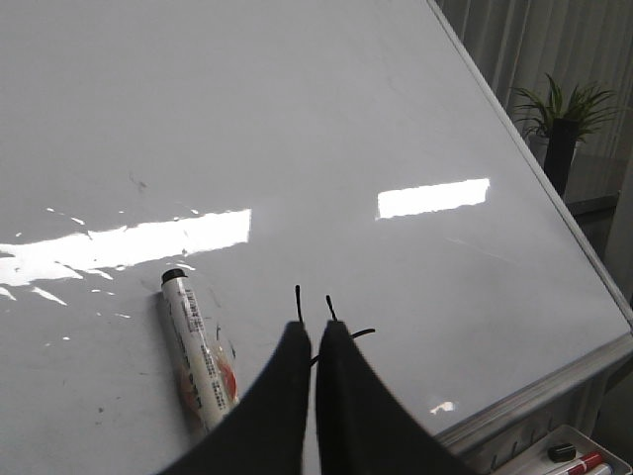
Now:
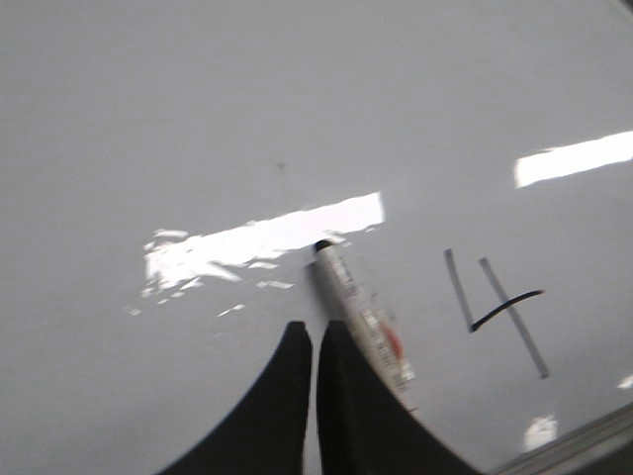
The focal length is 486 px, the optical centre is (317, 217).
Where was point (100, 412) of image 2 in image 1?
out of view
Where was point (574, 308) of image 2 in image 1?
[398, 347]
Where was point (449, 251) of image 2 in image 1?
[297, 288]
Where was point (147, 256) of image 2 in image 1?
out of view
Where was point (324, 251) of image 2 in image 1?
[173, 282]
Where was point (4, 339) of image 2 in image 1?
out of view
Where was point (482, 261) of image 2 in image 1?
[327, 298]
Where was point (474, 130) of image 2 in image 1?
[333, 173]
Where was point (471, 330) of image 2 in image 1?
hidden
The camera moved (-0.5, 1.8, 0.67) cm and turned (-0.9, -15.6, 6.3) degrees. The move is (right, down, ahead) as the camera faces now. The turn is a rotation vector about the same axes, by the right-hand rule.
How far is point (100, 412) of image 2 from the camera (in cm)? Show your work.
In image 1: out of view, so can't triangulate
Depth by eye ≈ 23.6 cm
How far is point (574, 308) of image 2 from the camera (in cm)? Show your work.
In image 1: (398, 347)
Lens distortion: small
Without the rotation = (398, 347) rotated by (0.9, 15.6, -6.3) degrees = (559, 332)
Parallax in y = 332 − 308 = 24 px
Pixels from centre = 332 − 217 = 115 px
Depth = (focal length × move down − pixels from centre × move ahead) / parallax = (486 × 1.8 − 115 × 0.67) / 24 = (874.8 − 77.05) / 24 = 797.75 / 24 = 33.2 cm
